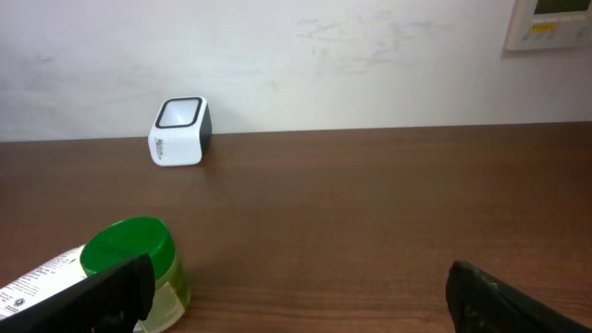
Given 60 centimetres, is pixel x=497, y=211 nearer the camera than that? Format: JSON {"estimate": true}
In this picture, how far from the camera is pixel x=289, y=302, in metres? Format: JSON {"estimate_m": 0.280}
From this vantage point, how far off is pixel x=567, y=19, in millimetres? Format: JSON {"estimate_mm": 498}
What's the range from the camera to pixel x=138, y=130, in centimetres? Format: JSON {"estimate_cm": 66.9}
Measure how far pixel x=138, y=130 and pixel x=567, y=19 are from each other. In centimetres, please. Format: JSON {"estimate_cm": 83.9}
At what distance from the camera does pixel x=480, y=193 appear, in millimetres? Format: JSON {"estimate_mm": 405}
